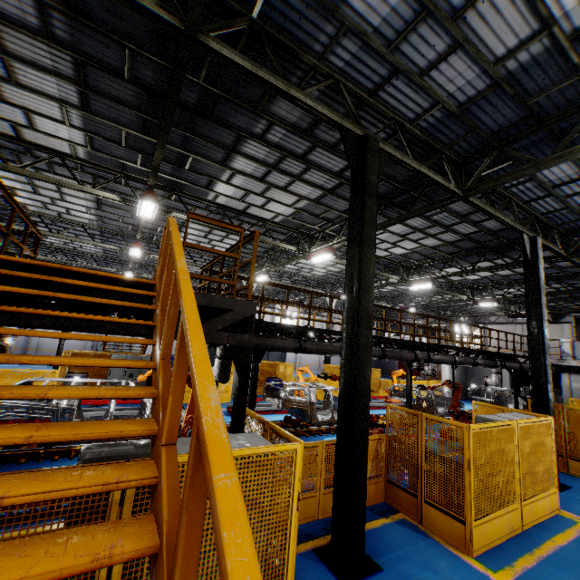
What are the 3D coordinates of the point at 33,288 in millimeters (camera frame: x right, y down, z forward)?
(-4611, -24, 5223)

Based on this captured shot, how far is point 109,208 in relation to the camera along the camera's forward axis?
1413 centimetres

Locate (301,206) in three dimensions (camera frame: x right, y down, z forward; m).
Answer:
(0.47, -3.49, 12.08)

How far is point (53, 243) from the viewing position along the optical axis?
2084 centimetres

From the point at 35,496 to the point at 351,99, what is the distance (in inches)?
317

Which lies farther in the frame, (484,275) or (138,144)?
(484,275)

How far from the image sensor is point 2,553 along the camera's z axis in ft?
4.48

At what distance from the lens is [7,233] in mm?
5027

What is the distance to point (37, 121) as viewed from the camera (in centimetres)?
845

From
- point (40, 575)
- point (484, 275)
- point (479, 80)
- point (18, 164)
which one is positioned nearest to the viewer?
point (40, 575)

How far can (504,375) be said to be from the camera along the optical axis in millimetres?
25422

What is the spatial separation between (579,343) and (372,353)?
57.4ft

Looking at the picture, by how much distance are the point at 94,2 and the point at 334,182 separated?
23.7 ft

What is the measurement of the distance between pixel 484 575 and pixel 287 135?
1019 cm

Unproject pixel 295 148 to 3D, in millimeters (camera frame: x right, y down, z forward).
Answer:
(174, -4188, 8562)

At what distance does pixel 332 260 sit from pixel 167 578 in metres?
14.6

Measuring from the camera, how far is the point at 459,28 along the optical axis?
16.7 ft

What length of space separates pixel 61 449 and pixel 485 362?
60.1 ft

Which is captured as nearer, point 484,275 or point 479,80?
point 479,80

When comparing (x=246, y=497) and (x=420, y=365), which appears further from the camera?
(x=420, y=365)

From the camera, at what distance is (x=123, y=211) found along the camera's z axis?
46.9ft

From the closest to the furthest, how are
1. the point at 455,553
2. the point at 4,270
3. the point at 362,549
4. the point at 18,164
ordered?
the point at 4,270 → the point at 362,549 → the point at 455,553 → the point at 18,164

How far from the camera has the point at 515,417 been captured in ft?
24.1
